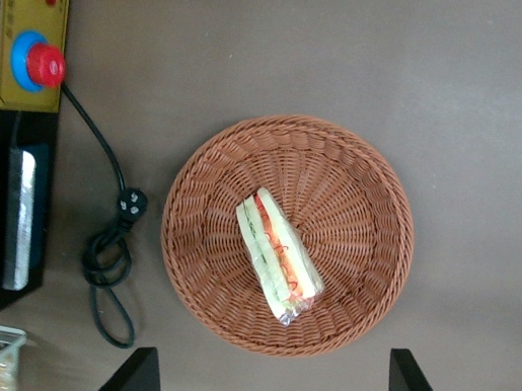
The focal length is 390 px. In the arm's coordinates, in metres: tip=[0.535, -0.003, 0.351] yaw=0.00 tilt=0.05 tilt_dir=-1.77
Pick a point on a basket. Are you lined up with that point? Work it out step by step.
Basket: at (341, 194)
Going straight down, the gripper lands at: (298, 213)
Error right in the image ≈ 0.053 m
Error up in the image ≈ 0.021 m
Image right, in the arm's axes = (cos(yaw), sin(yaw)) = (cos(0.00), sin(0.00)) = (1.000, 0.000)
Image up, in the arm's axes = (-sin(yaw), cos(yaw)) = (0.000, 1.000)
Move = error right * image right + error up * image up = 0.053 * (1.000, 0.000) + 0.021 * (0.000, 1.000) = (0.053, 0.021) m
New position = tip + move = (0.535, -0.003) + (0.053, 0.021) = (0.588, 0.018) m
Distance to move = sqrt(0.053^2 + 0.021^2) = 0.057 m
Lined up (within 0.02 m)? 0.057 >= 0.02, so no
